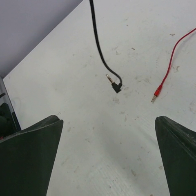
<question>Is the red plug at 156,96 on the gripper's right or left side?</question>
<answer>right</answer>
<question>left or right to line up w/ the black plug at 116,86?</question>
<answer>right</answer>
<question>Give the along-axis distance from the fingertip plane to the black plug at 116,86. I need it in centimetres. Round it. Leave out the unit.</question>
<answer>19</answer>
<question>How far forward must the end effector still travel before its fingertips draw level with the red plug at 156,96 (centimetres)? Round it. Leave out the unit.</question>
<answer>13</answer>
